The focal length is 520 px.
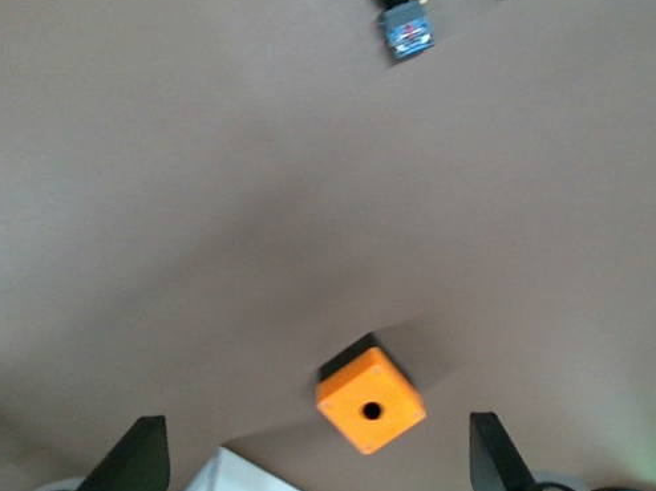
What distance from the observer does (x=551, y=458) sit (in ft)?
1.95

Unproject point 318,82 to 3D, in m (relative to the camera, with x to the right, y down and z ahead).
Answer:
(-0.008, -0.142, 0.448)

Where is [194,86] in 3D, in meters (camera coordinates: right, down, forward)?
(-0.115, -0.138, 0.447)

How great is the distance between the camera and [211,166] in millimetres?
470

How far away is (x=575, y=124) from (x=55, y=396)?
0.58 metres

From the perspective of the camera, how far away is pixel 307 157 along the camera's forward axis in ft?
1.54

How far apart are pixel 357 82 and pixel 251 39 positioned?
97 mm

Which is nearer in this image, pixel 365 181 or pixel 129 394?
pixel 365 181

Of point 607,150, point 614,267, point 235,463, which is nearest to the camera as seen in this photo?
point 607,150

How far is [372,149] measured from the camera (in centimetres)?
46.8

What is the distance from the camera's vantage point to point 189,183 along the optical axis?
0.47 metres

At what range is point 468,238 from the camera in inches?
19.66

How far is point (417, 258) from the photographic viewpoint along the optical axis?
505mm

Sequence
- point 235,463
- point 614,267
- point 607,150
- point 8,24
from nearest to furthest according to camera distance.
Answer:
1. point 8,24
2. point 607,150
3. point 614,267
4. point 235,463

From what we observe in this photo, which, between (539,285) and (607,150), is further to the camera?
(539,285)

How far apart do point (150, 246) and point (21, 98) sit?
16.4 cm

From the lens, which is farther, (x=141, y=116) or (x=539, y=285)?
(x=539, y=285)

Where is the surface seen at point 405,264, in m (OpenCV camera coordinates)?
(0.077, 0.019, 0.507)

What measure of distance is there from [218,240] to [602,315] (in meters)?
0.41

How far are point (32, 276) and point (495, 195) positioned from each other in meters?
0.45

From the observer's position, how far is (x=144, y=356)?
53.2 cm

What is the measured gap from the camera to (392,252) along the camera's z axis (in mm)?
503

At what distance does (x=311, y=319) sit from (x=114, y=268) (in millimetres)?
196
